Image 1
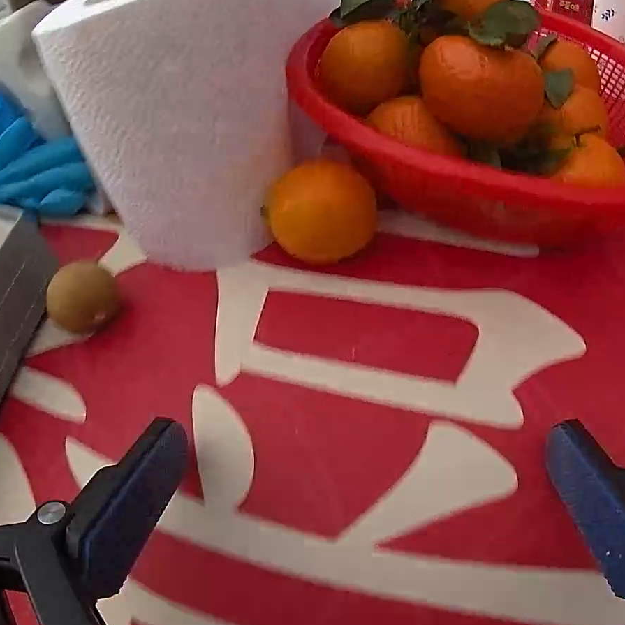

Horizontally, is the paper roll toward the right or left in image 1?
left

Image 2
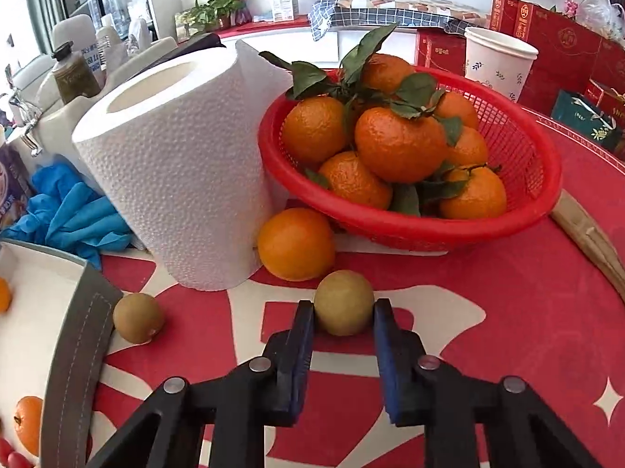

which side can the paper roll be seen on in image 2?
left

